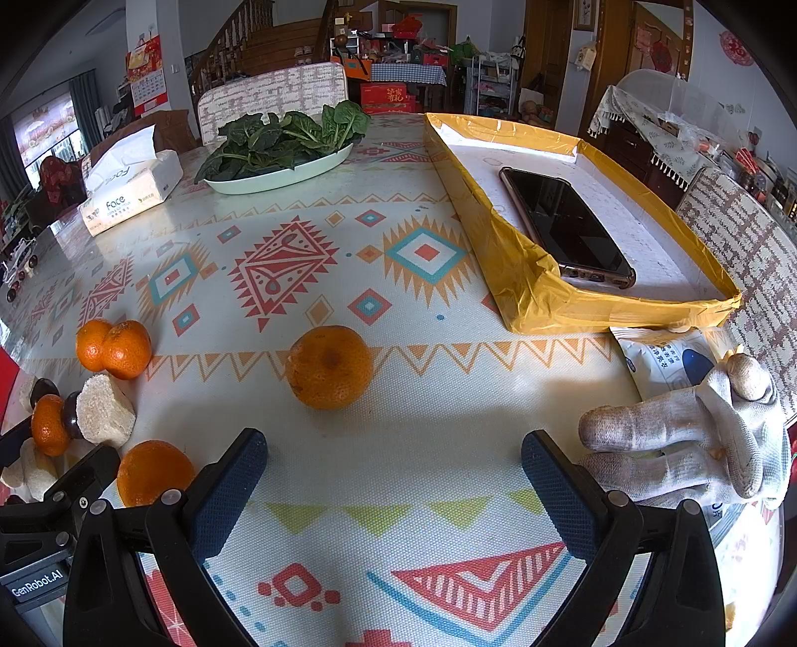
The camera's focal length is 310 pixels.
Input: open gripper how much for the orange at (328, 365)? Roughly is fine. Tell me briefly.
Output: Around 3 cm across.
Input: Who is nearer to the camera, the orange at (328, 365) or the phone at (560, 221)? Tell me briefly.
Output: the orange
